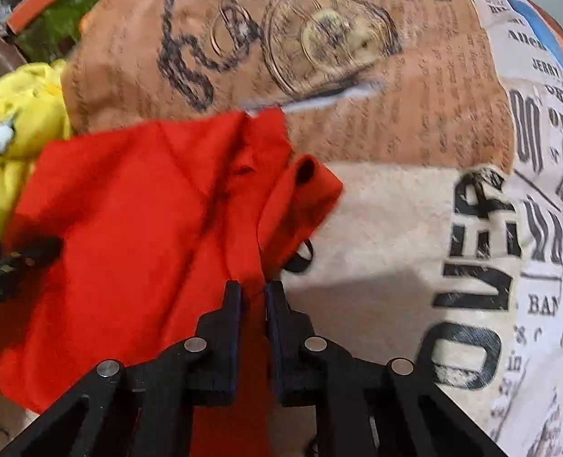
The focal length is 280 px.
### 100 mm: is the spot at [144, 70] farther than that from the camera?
Yes.

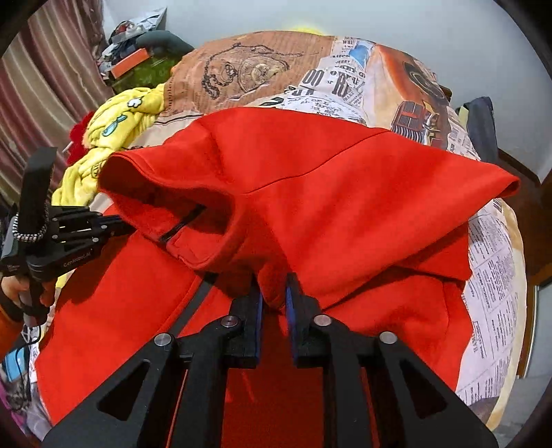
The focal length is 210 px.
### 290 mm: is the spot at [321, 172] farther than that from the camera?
No.

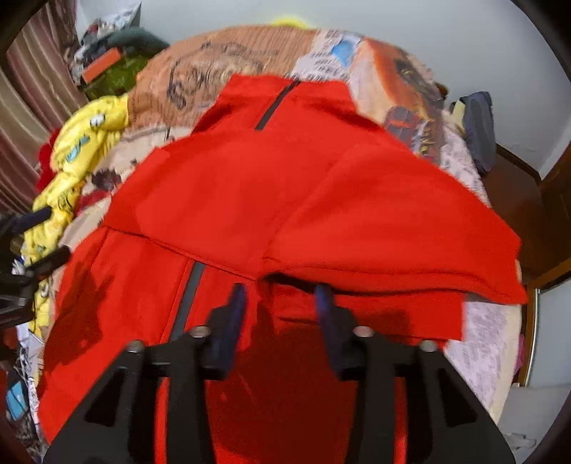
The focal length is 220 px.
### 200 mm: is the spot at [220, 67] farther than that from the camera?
Yes.

